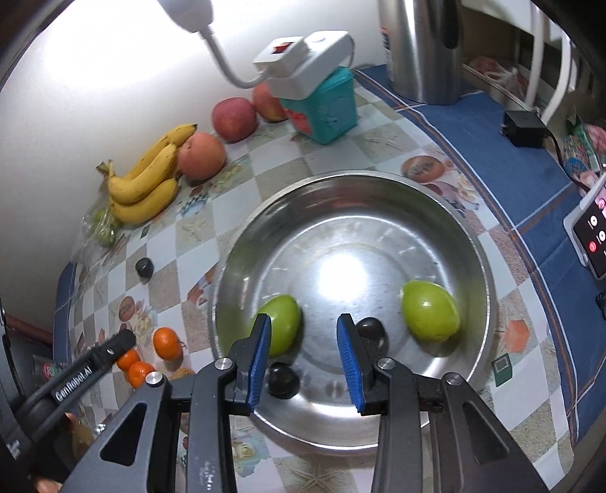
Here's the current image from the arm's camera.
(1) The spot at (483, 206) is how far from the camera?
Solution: About 17.9 cm.
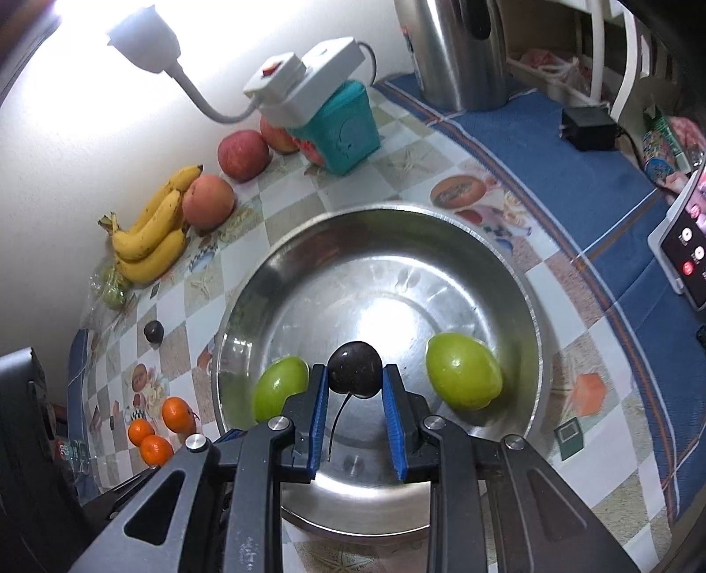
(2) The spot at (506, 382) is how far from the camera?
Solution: About 14.4 cm.
